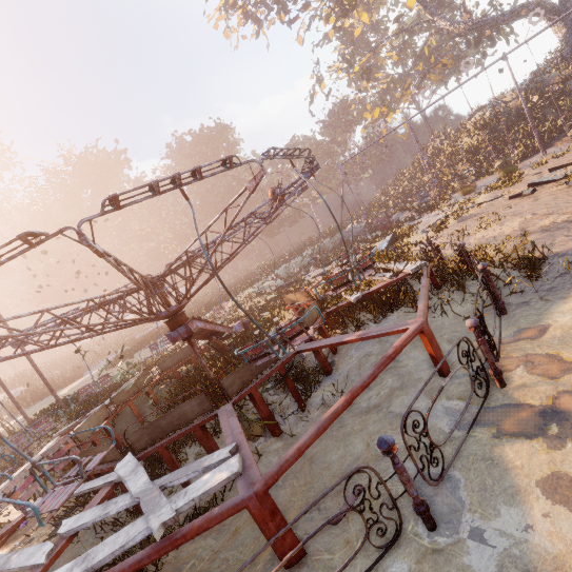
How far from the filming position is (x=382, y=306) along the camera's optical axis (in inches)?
316

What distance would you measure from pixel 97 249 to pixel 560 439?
5.32 meters

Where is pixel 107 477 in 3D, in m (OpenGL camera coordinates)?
(-2.81, -3.05, -5.51)

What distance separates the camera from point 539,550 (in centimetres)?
241

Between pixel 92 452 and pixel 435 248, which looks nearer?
pixel 92 452

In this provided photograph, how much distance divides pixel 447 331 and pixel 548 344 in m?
1.76

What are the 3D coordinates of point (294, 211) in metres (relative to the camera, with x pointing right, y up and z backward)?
(1.40, 11.41, -51.39)

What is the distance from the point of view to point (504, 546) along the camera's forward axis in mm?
2562

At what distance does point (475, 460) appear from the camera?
3347mm

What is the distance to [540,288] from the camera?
5.61 metres

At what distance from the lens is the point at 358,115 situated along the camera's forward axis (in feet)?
176

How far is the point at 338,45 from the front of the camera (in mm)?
52133

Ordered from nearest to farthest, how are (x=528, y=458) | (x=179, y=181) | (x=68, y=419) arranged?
(x=528, y=458), (x=179, y=181), (x=68, y=419)

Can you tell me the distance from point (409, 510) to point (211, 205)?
60293mm

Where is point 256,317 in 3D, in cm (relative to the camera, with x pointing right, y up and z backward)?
(-133, -147, -1578)

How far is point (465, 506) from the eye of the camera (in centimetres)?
301

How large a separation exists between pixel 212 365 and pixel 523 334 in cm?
908

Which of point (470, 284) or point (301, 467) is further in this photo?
point (470, 284)

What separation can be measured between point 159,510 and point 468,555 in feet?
9.59

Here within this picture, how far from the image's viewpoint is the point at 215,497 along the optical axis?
5.48 metres

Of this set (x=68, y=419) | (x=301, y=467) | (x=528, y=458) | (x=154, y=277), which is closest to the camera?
(x=528, y=458)

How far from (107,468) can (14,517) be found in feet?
20.8

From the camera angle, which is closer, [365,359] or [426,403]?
[426,403]
